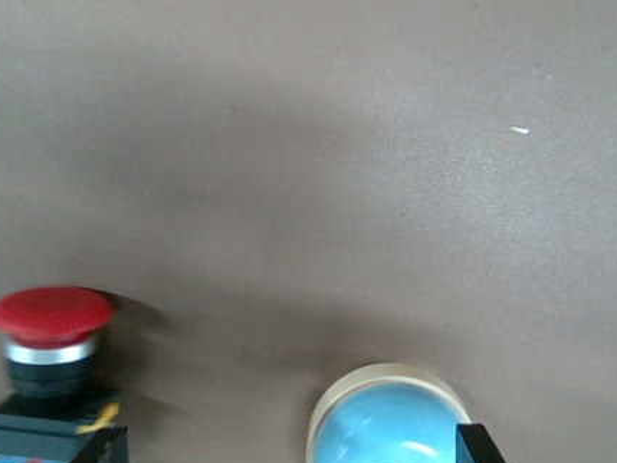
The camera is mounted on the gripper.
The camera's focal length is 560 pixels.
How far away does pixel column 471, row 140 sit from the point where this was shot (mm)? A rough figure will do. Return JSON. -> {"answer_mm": 199}
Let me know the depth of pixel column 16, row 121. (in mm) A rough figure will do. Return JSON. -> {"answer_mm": 208}
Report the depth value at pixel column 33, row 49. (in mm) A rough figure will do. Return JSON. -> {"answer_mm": 204}
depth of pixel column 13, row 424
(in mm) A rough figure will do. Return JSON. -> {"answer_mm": 193}
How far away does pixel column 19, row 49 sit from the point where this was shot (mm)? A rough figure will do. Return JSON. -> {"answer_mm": 205}
